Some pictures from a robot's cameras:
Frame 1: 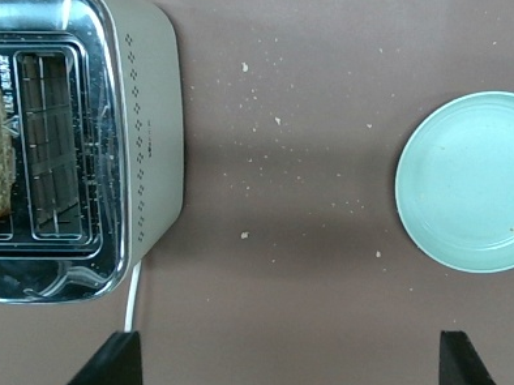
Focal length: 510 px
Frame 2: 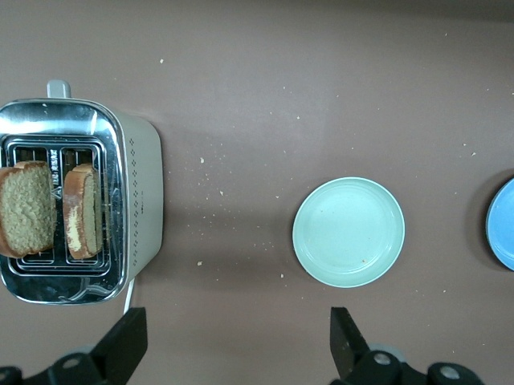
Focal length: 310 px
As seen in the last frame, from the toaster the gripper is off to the right.
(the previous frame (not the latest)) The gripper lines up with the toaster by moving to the left.
